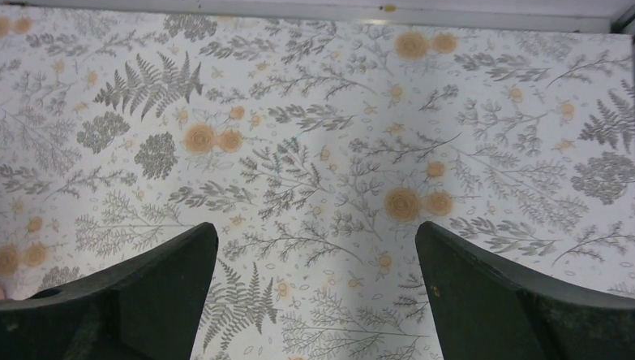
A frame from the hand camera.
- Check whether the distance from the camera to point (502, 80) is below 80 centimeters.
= Yes.
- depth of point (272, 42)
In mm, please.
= 468
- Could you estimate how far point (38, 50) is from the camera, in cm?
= 51.2
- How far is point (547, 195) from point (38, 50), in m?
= 0.703
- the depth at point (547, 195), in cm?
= 38.0
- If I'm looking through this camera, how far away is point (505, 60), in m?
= 0.423
